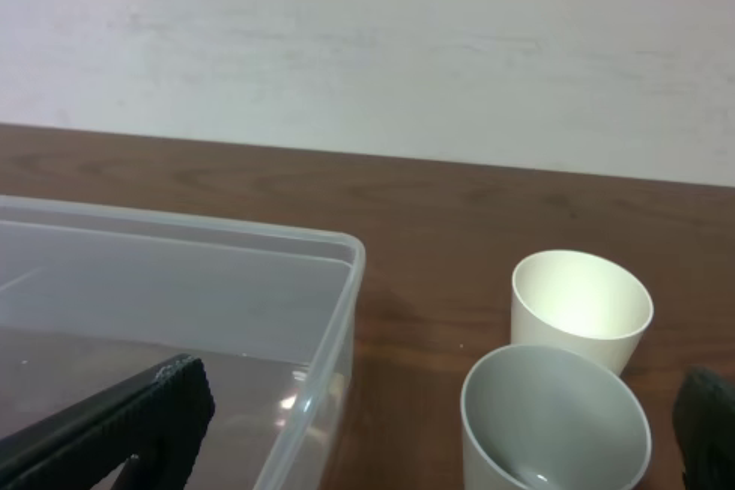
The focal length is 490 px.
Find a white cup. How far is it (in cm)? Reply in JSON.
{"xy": [582, 308], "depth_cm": 30.4}
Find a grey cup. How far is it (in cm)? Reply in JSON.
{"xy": [558, 421], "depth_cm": 24.1}
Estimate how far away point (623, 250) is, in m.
0.454
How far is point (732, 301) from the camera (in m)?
0.396
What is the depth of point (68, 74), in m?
0.609
